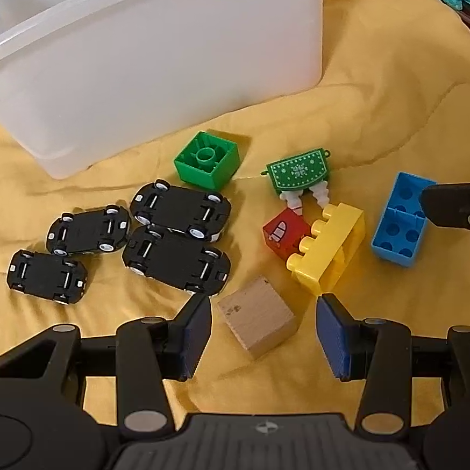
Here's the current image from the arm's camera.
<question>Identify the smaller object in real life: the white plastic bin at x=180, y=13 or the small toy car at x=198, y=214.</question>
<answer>small toy car</answer>
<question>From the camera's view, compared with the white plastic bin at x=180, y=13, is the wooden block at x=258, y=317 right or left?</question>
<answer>right</answer>
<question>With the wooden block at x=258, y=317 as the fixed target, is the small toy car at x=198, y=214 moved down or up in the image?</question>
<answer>down</answer>
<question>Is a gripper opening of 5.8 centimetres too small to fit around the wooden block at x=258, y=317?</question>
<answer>no</answer>
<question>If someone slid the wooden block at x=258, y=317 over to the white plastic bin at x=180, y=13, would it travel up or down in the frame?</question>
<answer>up</answer>
